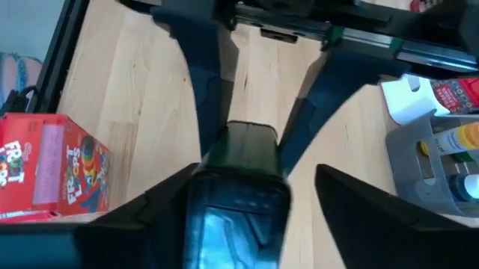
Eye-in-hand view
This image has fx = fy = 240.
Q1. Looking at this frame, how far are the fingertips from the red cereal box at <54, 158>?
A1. ~151 mm

